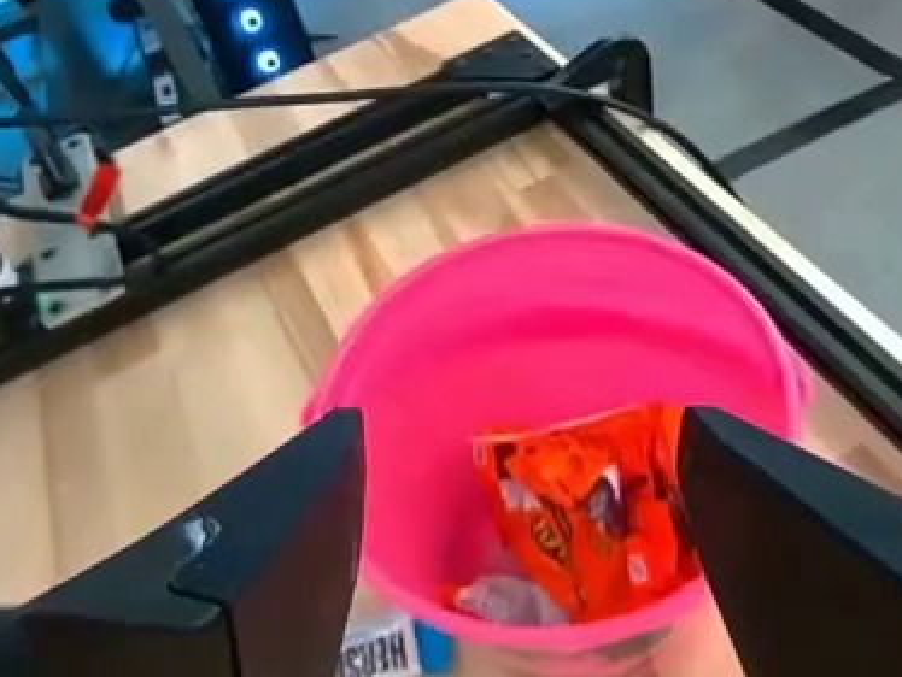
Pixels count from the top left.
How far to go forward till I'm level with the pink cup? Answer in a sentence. Along the gripper's pointing direction, the pink cup lies ahead of the fingertips by 19.6 cm.
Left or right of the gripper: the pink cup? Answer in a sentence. With respect to the fingers, the pink cup is located on the right.
